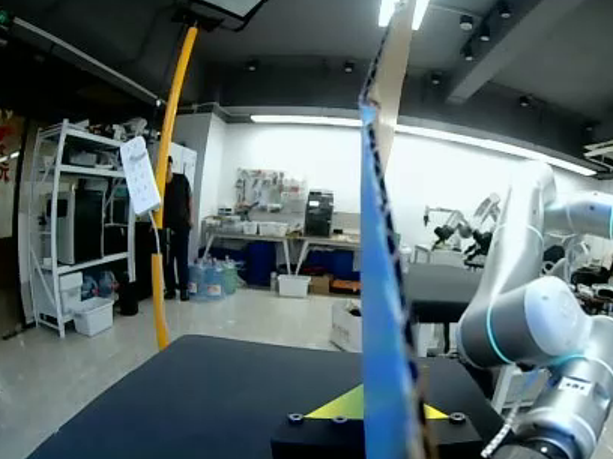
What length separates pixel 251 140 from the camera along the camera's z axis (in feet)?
16.593

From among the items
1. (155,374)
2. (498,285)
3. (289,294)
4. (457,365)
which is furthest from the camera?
(289,294)

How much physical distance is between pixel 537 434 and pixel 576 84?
15.336ft

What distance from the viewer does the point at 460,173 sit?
4.460 metres

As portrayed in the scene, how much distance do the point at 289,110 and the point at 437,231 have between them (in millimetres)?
3409

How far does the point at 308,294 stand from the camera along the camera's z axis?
4.180 m

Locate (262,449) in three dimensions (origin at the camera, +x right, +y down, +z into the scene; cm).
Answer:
(-7.4, 28.1, 34.3)

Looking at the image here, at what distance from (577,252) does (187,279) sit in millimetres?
3816

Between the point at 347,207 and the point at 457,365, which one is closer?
the point at 457,365

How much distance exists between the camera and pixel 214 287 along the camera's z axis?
3658mm

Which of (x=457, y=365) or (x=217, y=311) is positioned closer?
(x=457, y=365)

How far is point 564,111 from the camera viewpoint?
11.749 ft

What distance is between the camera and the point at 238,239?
4.726 meters

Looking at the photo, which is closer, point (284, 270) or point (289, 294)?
point (289, 294)

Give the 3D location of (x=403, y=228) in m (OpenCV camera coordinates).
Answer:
(1.412, -0.025, 4.510)

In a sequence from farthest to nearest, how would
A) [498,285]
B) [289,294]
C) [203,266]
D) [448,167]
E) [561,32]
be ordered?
[448,167] > [289,294] > [203,266] > [561,32] > [498,285]

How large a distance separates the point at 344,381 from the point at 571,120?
5.803 metres

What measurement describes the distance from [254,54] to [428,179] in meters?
3.258

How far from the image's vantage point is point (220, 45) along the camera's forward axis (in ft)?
12.727

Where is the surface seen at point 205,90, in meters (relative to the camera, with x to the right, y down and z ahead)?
(-1.769, -2.305, 4.754)

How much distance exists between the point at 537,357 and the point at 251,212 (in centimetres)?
483.0

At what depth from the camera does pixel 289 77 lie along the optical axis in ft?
14.931

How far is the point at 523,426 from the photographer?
0.221 metres
